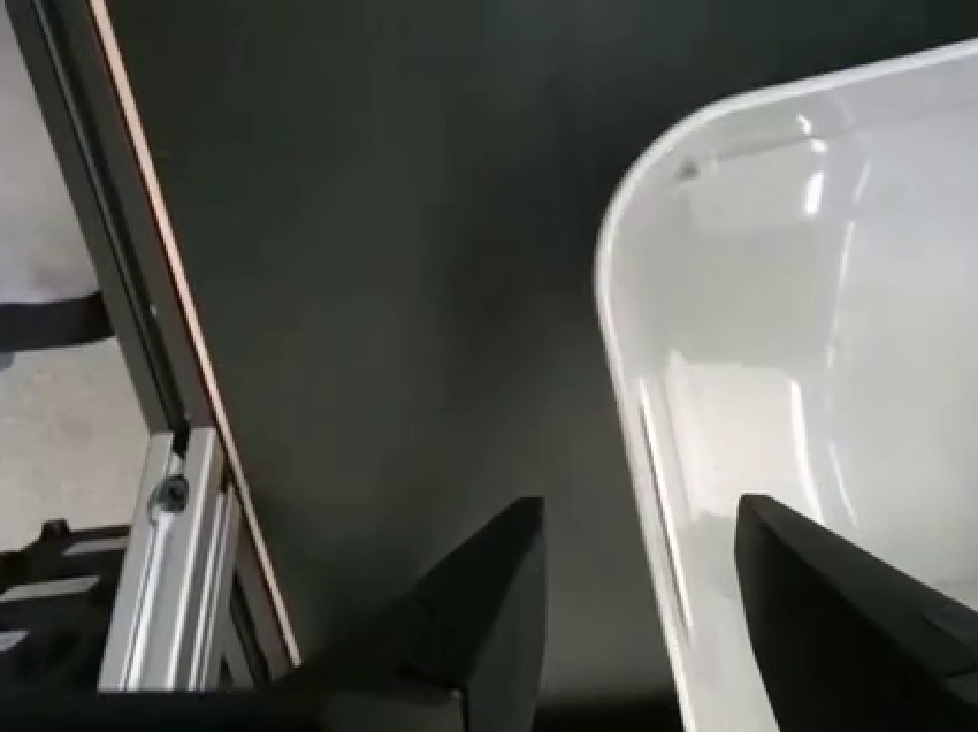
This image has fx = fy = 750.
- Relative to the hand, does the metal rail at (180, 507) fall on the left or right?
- left
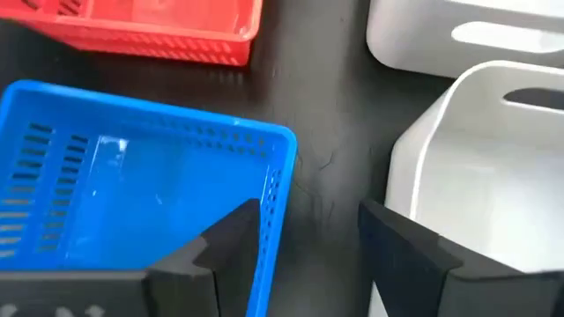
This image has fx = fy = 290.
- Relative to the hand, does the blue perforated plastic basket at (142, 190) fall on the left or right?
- left
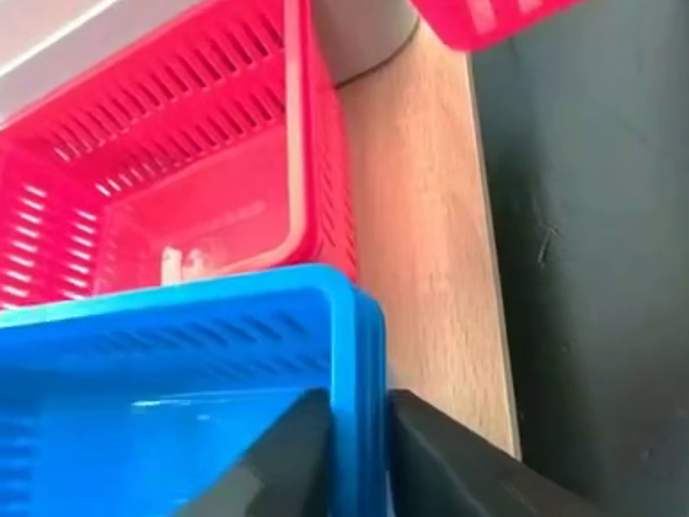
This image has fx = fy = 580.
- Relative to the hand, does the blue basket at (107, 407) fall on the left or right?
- left
